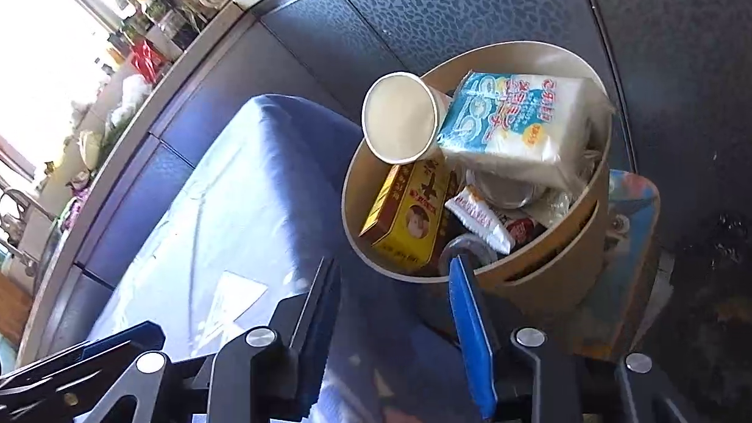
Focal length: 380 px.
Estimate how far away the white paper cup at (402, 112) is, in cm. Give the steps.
Physical size ~ 6.8 cm
Edge pixels: (387, 162), (415, 75)
Apparent size = sqrt((415 - 387)**2 + (162 - 75)**2) = 91 px
Distance from the camera = focal length * physical size / apparent size = 380 * 6.8 / 91 = 28.4 cm
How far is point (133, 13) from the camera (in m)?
0.98
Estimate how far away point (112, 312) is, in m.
0.46
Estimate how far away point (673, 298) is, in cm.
40.9
